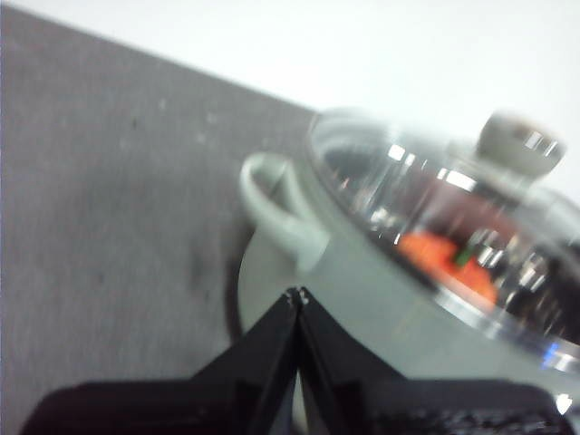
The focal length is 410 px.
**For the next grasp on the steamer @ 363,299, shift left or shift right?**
right

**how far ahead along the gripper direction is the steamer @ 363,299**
56mm

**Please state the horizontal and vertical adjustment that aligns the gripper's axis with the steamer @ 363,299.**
right by 32mm, then down by 34mm

